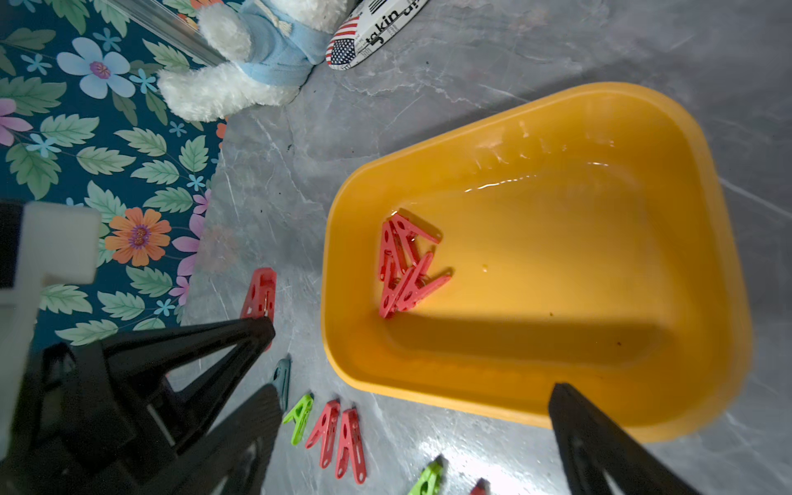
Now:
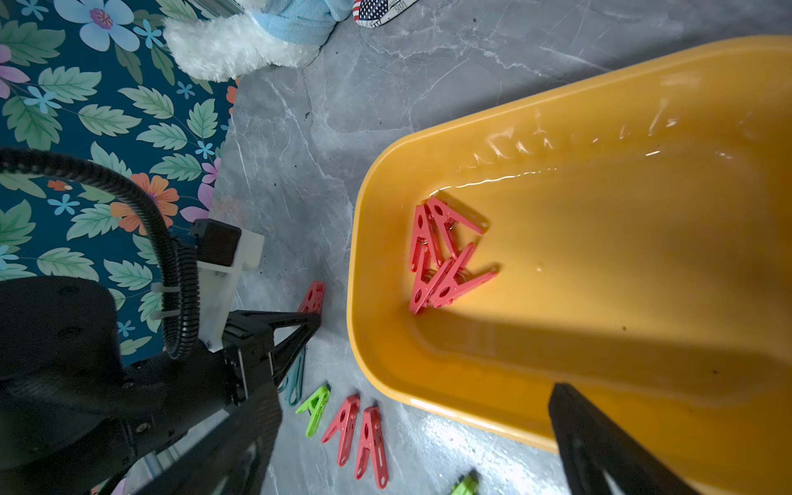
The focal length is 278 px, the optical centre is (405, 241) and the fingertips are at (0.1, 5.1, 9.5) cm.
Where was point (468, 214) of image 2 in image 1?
[425, 227]
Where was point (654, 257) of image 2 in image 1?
[569, 252]
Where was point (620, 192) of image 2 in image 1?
[541, 201]
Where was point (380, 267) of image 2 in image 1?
[351, 279]
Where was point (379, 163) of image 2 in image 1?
[346, 186]
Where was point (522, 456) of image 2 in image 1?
[478, 436]
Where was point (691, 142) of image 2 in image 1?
[589, 157]
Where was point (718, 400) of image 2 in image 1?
[622, 367]
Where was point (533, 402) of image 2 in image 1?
[483, 381]
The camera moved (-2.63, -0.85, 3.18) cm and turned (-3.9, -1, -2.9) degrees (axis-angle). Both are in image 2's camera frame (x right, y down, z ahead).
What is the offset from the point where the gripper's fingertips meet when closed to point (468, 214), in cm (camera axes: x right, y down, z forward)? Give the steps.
Match in image 1: (425, 227)
Lens distortion: small
With the camera's turn undone = (425, 227) rotated by (3.9, 1, 2.9) degrees = (431, 209)
Disparity in x = 431 − 468 = -37 px
Pixels from centre = 431 − 405 = 26 px
Depth = (focal length × move right − pixels from centre × move ahead) / disparity = (278 × (-2.63) − 26 × 3.18) / (-37) = (-731.14 − 82.68) / (-37) = -813.82 / (-37) = 22.0 cm
Right of the camera = (x − centre x) × depth / focal length = (468 − 405) × 22.0 / 278 = 5.0 cm
Down from the camera = (y − centre y) × depth / focal length = (214 − 241) × 22.0 / 278 = -2.1 cm
From the fingertips = (right, down, depth) − fingertips = (5.0, -2.1, 22.0) − (0.1, 5.1, 9.5) = (4.9, -7.2, 12.5) cm
Between the fingers? no
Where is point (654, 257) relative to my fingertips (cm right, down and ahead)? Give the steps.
Match in image 1: (569, 252)
Lens distortion: small
With the camera's turn undone = (569, 252) rotated by (3.9, 1, 2.9) degrees = (575, 242)
Disparity in x = 575 − 654 = -79 px
Pixels from centre = 575 − 405 = 170 px
Depth = (focal length × move right − pixels from centre × move ahead) / disparity = (278 × (-2.63) − 170 × 3.18) / (-79) = (-731.14 − 540.6) / (-79) = -1271.74 / (-79) = 16.1 cm
Right of the camera = (x − centre x) × depth / focal length = (654 − 405) × 16.1 / 278 = 14.4 cm
Down from the camera = (y − centre y) × depth / focal length = (257 − 241) × 16.1 / 278 = 0.9 cm
From the fingertips = (right, down, depth) − fingertips = (14.4, 0.9, 16.1) − (0.1, 5.1, 9.5) = (14.3, -4.2, 6.6) cm
Between the fingers? no
